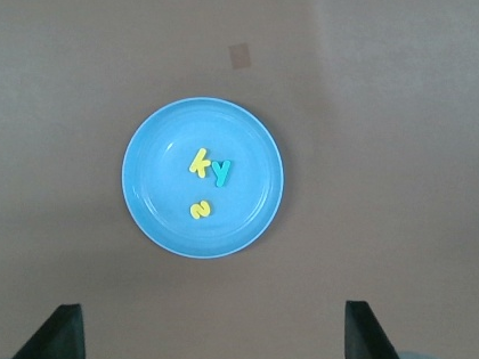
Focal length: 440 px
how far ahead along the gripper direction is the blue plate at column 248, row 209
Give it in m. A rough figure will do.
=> 0.39 meters
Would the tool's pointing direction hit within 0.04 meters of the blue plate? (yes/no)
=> no
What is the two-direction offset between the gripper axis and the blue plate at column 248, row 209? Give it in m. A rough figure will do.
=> 0.01 meters to the right; 0.05 meters down
